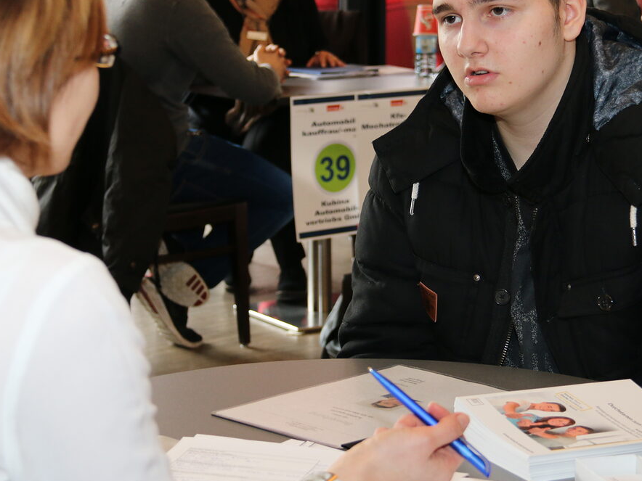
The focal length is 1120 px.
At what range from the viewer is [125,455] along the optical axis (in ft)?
2.68

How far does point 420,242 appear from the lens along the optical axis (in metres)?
1.77

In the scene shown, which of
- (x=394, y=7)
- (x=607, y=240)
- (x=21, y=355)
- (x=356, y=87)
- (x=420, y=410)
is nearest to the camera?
(x=21, y=355)

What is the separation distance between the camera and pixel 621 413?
1.29 m

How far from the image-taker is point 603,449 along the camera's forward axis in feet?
3.92

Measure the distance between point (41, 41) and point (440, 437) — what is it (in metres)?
0.54

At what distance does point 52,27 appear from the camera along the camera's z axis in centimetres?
86

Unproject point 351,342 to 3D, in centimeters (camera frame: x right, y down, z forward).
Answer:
(5, 16, 176)

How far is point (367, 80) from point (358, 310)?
8.73 ft

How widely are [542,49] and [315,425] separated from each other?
753 millimetres

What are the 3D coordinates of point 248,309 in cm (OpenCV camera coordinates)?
(-26, 24, 396)

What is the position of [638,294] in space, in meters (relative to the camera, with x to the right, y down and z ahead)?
(0.47, 0.08, 1.67)

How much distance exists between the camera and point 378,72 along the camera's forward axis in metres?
4.51

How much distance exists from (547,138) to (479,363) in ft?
1.17

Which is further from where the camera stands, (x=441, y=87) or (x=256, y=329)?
(x=256, y=329)

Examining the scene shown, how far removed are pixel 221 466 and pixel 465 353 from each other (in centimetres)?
60

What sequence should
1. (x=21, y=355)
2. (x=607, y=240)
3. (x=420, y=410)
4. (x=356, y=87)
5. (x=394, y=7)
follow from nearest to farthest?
(x=21, y=355) < (x=420, y=410) < (x=607, y=240) < (x=356, y=87) < (x=394, y=7)

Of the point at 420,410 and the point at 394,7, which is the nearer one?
the point at 420,410

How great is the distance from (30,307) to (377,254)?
41.6 inches

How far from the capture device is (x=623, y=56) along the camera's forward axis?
5.86ft

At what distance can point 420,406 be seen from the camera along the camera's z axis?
1.22 metres

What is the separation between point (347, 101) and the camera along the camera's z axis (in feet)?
12.9

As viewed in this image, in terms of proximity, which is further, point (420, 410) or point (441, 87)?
point (441, 87)
